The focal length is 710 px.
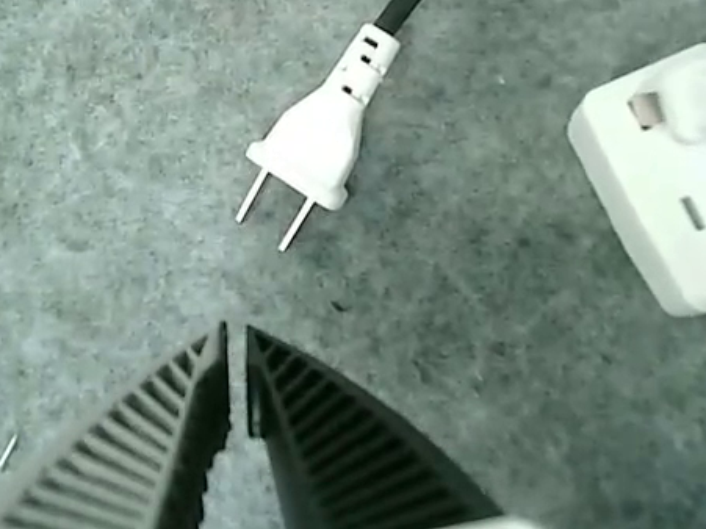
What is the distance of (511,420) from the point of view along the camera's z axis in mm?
142

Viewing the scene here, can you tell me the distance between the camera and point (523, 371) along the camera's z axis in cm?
14.2

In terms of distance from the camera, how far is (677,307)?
0.453 feet

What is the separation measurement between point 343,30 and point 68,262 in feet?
0.25

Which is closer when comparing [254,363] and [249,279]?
[254,363]

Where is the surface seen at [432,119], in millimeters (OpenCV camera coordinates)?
(16, -29, 144)

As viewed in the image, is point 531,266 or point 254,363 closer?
point 254,363

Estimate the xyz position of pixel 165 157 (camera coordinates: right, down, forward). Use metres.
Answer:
(-0.040, -0.023, 0.149)

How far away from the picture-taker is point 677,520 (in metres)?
0.14

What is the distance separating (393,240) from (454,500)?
0.07 meters

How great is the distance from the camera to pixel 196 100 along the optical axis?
149mm

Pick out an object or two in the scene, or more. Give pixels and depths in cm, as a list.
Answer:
- loose white two-prong plug (315,146): 13.3 cm
- white outlet socket (686,208): 13.4 cm

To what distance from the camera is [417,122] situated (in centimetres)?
14.5

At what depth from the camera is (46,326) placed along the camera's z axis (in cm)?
15.0

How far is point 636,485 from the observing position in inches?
5.59

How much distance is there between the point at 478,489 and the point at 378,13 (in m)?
0.10

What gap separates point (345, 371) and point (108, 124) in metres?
0.07
